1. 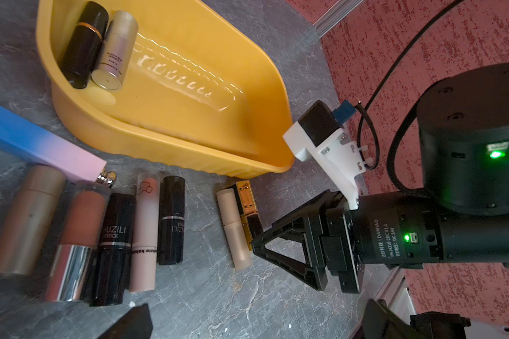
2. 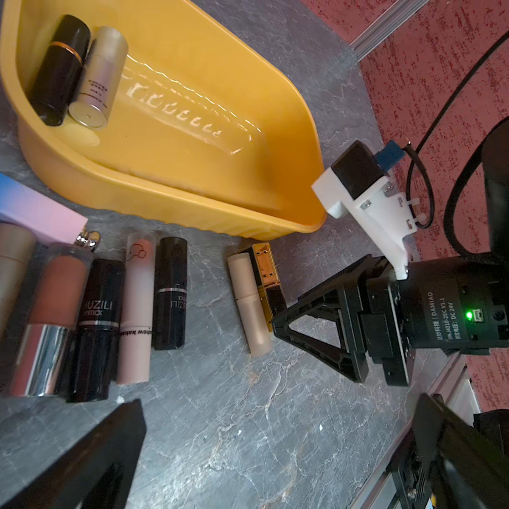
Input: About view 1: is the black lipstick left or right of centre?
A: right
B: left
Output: B: left
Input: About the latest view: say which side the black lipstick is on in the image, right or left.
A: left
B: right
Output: A: left
